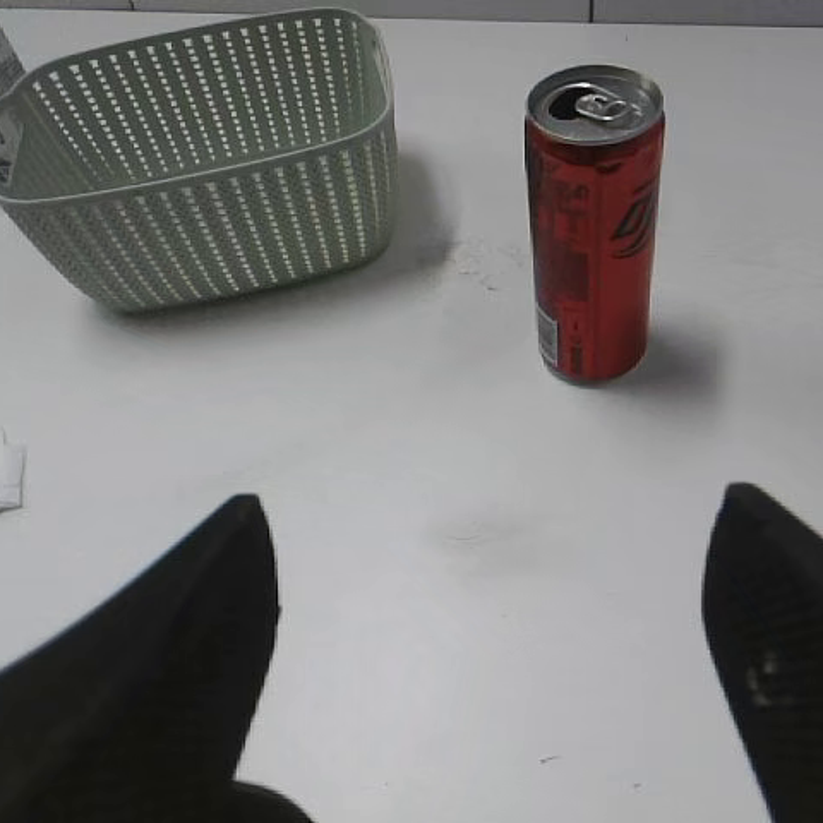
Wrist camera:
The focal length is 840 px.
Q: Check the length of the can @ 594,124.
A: 14.0 cm
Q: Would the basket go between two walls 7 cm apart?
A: No
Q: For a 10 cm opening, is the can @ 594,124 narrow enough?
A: Yes
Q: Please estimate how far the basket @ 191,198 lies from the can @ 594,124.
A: 19.4 cm
